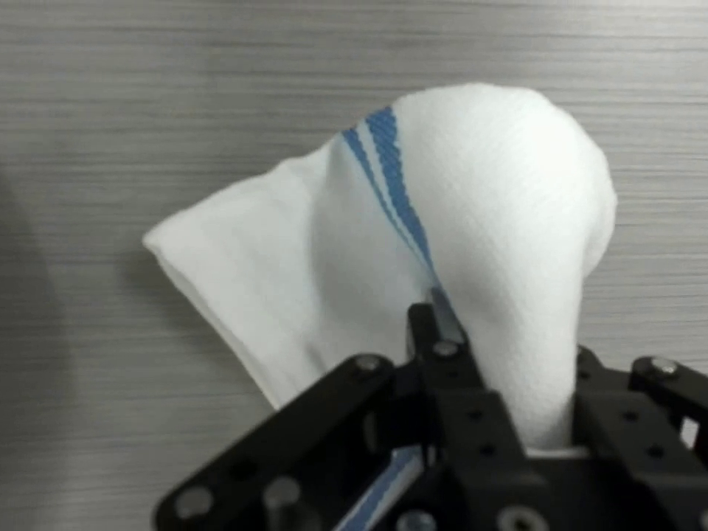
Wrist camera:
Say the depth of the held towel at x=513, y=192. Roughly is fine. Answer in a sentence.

The held towel at x=513, y=192 appears at a camera distance of 12 centimetres.

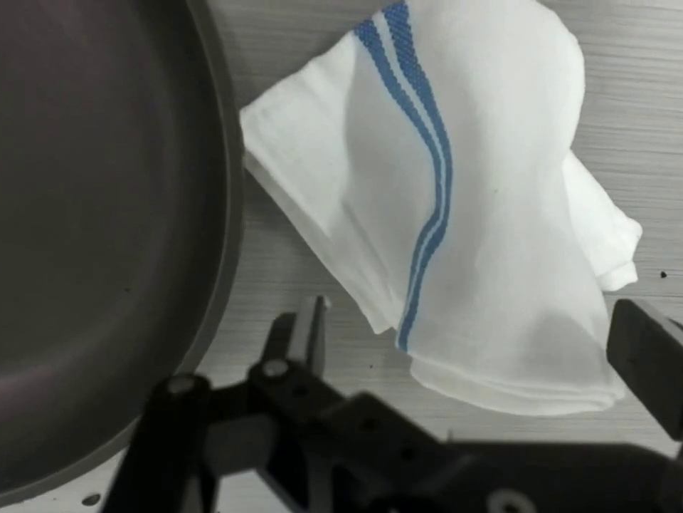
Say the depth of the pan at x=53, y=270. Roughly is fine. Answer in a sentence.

The pan at x=53, y=270 appears at a camera distance of 25 centimetres.

